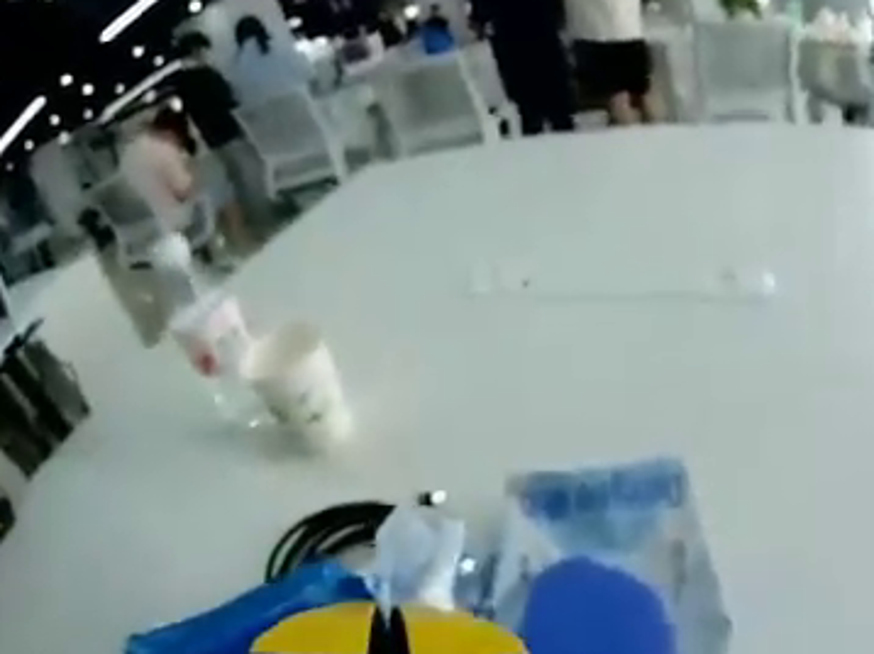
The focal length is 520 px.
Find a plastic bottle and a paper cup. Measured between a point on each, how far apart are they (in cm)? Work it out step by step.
Plastic bottle: pixel (206, 320), depth ~ 38.4 cm
Paper cup: pixel (313, 413), depth ~ 36.4 cm
Difference across the image ~ 11.2 cm
Depth difference = 38.4 - 36.4 = 2.0 cm
Distance = sqrt(difference across the image**2 + depth difference**2) = sqrt(11.2**2 + 2.0**2) = 11.4 cm
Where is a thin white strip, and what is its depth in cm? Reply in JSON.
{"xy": [25, 118], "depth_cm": 354.7}
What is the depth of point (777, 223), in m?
0.416
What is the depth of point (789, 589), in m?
0.180
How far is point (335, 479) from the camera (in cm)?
35.9
